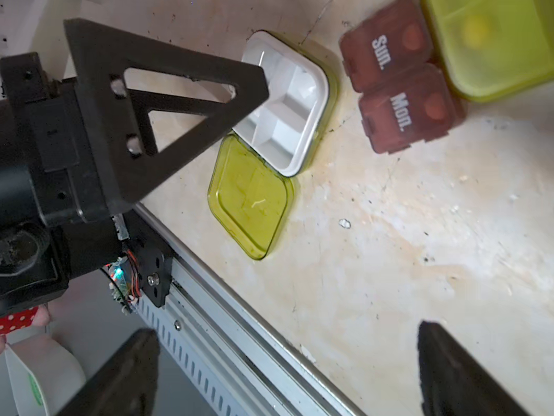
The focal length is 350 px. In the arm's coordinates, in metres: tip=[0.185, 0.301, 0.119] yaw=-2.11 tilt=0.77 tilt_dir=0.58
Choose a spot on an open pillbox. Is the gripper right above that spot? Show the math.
Open pillbox: pixel (283, 104)
Spot straight below the gripper: (431, 237)
Offset right in the image ≈ -0.091 m
Offset up in the image ≈ 0.061 m
Image right, in the arm's axes = (cos(yaw), sin(yaw)) = (cos(-2.11), sin(-2.11)) = (-0.513, -0.858)
Image up, in the arm's axes = (-sin(yaw), cos(yaw)) = (0.858, -0.513)
Move = offset right × image right + offset up × image up = -0.091 × (-0.513, -0.858) + 0.061 × (0.858, -0.513) = (0.099, 0.047) m
New position = tip + move = (0.185, 0.301) + (0.099, 0.047) = (0.284, 0.348) m
Distance to move = √(0.099² + 0.047²) = 0.110 m
Lined up (within 0.02 m)? 0.110 ≥ 0.02, so no
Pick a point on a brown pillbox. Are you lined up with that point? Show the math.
Brown pillbox: pixel (397, 80)
Spot straight below the gripper: (431, 237)
Offset right in the image ≈ -0.009 m
Offset up in the image ≈ 0.072 m
Image right, in the arm's axes = (cos(yaw), sin(yaw)) = (cos(-2.11), sin(-2.11)) = (-0.513, -0.858)
Image up, in the arm's axes = (-sin(yaw), cos(yaw)) = (0.858, -0.513)
Move = offset right × image right + offset up × image up = -0.009 × (-0.513, -0.858) + 0.072 × (0.858, -0.513) = (0.066, -0.029) m
New position = tip + move = (0.185, 0.301) + (0.066, -0.029) = (0.251, 0.272) m
Distance to move = √(0.066² + (-0.029)²) = 0.072 m
Lined up (within 0.02 m)? 0.072 ≥ 0.02, so no
